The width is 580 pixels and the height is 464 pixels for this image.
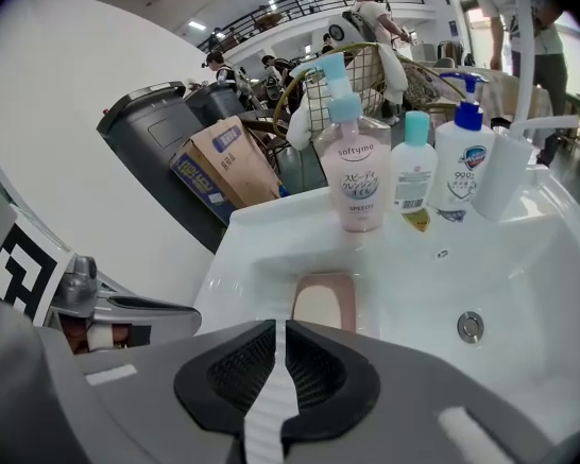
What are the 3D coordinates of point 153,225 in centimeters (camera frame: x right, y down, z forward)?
(-37.0, -2.4, 35.5)

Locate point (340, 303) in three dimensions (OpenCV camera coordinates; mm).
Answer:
(65, 89, 188)

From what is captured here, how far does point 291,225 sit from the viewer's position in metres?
0.268

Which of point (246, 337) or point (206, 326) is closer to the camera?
point (246, 337)

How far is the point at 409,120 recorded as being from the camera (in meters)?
0.125

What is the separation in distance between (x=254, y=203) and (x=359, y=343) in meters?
0.759

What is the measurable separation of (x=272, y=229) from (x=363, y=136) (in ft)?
0.651

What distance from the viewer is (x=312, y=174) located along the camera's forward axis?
1346 mm

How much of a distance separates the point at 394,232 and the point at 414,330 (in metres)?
0.127

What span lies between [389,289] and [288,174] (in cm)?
153.0

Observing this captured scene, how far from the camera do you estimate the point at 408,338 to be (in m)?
0.142

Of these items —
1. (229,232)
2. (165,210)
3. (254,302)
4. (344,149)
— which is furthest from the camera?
(165,210)

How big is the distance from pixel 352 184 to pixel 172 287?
1.609 feet

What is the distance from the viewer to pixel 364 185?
15.2cm

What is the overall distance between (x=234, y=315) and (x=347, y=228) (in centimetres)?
20.1

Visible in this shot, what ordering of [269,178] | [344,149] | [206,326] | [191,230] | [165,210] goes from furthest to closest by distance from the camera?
[269,178], [191,230], [165,210], [206,326], [344,149]

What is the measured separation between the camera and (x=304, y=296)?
21.0cm

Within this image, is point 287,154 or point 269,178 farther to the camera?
point 287,154

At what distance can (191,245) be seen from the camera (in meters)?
0.467

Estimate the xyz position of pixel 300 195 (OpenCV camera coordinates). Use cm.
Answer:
(1.7, -6.2, 27.2)

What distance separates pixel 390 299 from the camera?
0.600 ft

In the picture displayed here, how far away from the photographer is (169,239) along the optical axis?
395 millimetres

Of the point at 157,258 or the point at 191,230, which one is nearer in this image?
the point at 157,258
